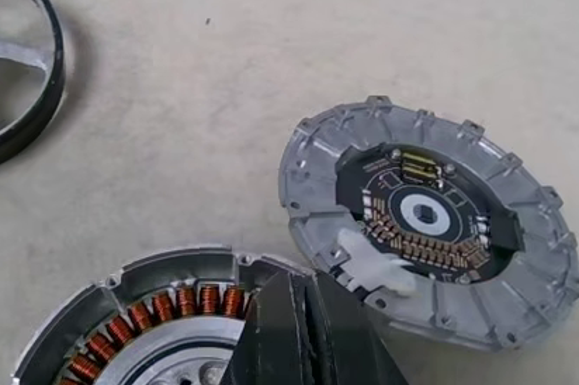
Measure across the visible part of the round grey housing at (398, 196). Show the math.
True size ≈ 8.6 cm
Edges: (304, 121), (557, 323)
Size in the image = √((557 - 304)² + (323 - 121)²) = 324 px
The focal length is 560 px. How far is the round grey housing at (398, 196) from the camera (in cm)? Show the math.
Distance = focal length × true size / size in the image = 560 × 8.6 / 324 = 14.9 cm
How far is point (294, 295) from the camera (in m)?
0.087
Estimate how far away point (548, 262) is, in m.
0.151
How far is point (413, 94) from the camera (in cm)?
19.7
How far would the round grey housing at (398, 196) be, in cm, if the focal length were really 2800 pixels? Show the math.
Distance = focal length × true size / size in the image = 2800 × 8.6 / 324 = 74.3 cm
